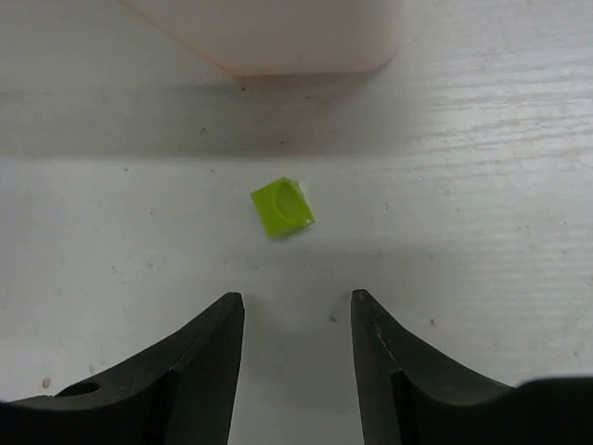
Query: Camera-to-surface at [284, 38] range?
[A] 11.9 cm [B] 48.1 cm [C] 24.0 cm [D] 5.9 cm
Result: [A] 11.9 cm
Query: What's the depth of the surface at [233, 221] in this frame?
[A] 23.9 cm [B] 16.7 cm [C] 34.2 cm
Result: [B] 16.7 cm
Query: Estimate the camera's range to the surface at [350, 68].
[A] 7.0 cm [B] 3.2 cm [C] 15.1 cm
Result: [C] 15.1 cm
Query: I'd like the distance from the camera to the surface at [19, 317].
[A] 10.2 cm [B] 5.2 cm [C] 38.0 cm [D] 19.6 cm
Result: [D] 19.6 cm
